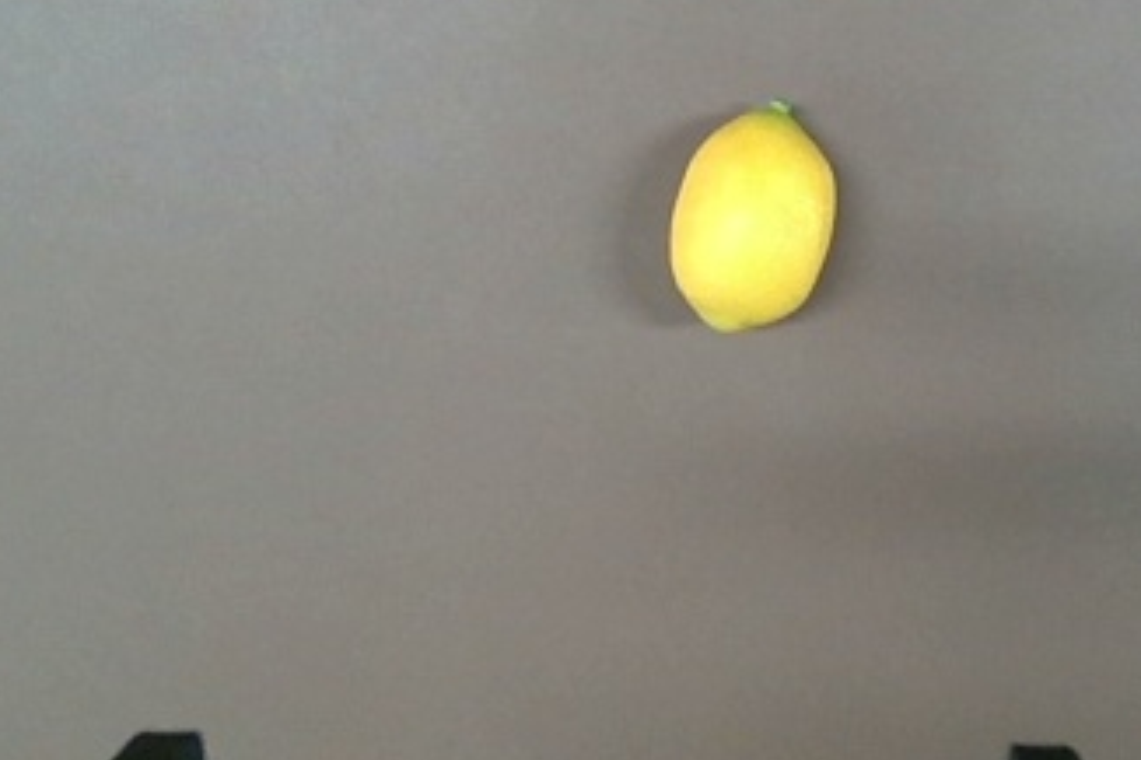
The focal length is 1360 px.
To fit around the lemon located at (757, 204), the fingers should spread 6.0 cm.
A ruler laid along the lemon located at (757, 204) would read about 9.0 cm.
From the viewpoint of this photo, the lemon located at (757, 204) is 51.6 cm away.
